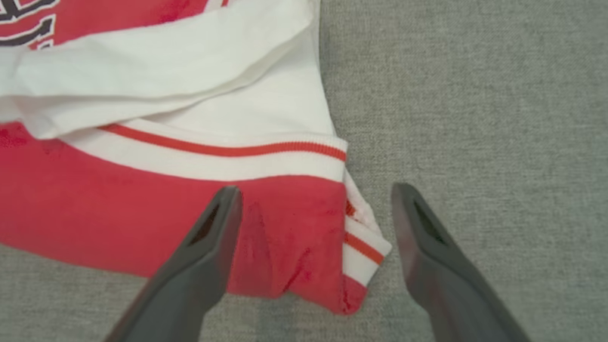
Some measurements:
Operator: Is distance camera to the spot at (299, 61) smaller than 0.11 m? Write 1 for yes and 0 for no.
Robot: 0
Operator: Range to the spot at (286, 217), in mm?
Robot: The spot at (286, 217) sits about 124 mm away.
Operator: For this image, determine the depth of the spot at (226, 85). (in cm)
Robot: 13.7 cm, roughly.
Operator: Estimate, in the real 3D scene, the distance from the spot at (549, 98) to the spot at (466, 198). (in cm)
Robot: About 5.3 cm, straight-line.
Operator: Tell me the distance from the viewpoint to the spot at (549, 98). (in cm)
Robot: About 14.1 cm from the camera.
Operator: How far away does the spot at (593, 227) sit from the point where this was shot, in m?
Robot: Approximately 0.125 m.
